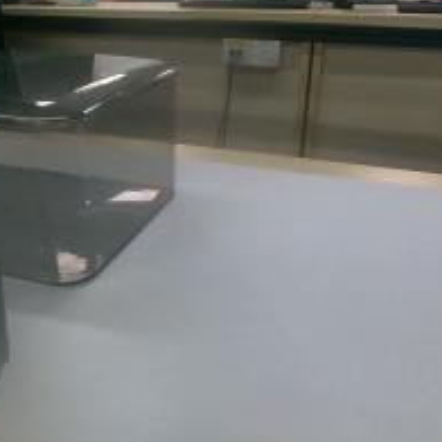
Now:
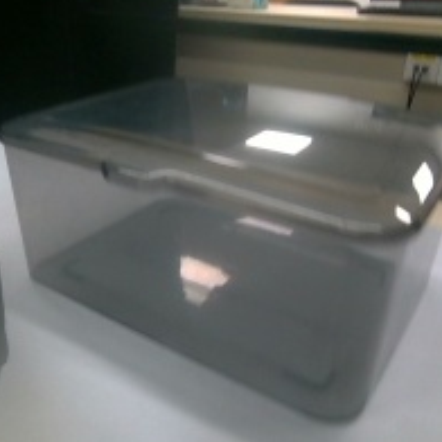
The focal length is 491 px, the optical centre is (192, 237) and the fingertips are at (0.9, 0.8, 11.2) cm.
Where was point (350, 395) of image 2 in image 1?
[81, 267]
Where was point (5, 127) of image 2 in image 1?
out of view
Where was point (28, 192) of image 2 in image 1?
out of view
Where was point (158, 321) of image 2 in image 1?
out of view
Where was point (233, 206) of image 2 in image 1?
out of view
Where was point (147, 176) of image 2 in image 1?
out of view
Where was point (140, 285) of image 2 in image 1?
out of view
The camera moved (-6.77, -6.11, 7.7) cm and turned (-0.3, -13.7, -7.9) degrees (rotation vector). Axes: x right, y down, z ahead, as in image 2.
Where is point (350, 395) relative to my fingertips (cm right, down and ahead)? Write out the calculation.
In image 1: (81, 267)
Lens distortion: small
With the camera's turn undone = (81, 267) rotated by (0.3, 13.7, 7.9) degrees = (197, 257)
Disparity in x = 197 - 350 = -153 px
Pixels from centre = 197 - 192 = 5 px
Depth = (focal length × move right - pixels from centre × move ahead) / disparity = (491 × (-6.77) - 5 × 7.7) / (-153) = (-3324.07 - 38.5) / (-153) = -3362.57 / (-153) = 22.0 cm
Right of the camera ≈ 7.2 cm
Down from the camera ≈ 7.2 cm
From the fingertips = (right, down, depth) - fingertips = (7.2, 7.2, 22.0) - (0.9, 0.8, 11.2) = (6.3, 6.4, 10.8) cm
Would closing now pinch that exact spot? no
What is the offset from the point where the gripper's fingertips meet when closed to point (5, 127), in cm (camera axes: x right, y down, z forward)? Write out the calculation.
In image 1: out of view, so can't triangulate
Estimated depth ≈ 27.8 cm
Right of the camera = (x - centre x) × depth / focal length = (5 - 192) × 27.8 / 491 = -10.6 cm
Down from the camera = (y - centre y) × depth / focal length = (127 - 237) × 27.8 / 491 = -6.2 cm
From the fingertips = (right, down, depth) - fingertips = (-10.6, -6.2, 27.8) - (0.9, 0.8, 11.2) = (-11.5, -7.0, 16.6) cm
Would closing now pinch that exact spot? no
